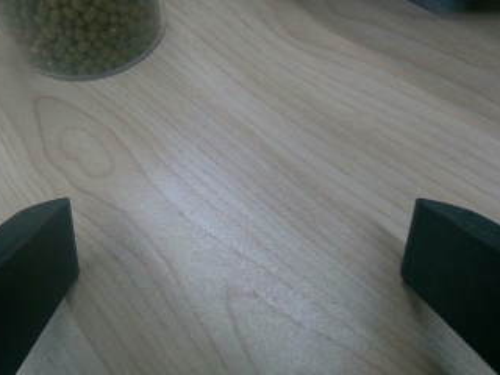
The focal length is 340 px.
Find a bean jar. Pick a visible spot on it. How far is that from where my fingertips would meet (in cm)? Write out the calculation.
Where the fingertips would meet: pixel (235, 207), depth ≈ 11.2 cm
Bean jar: pixel (85, 36), depth ≈ 10.3 cm
Ahead = object depth - fingertip depth = 10.3 - 11.2 = -0.9 cm
Right of the fingertips ≈ -4.6 cm
Down from the fingertips ≈ -5.3 cm
Straight-line distance = sqrt(ahead^2 + right^2 + down^2) = sqrt((-0.9)^2 + (-4.6)^2 + (-5.3)^2) = 7.1 cm
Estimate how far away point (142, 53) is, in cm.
11.8
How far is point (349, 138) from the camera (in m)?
0.104
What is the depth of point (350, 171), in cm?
9.9
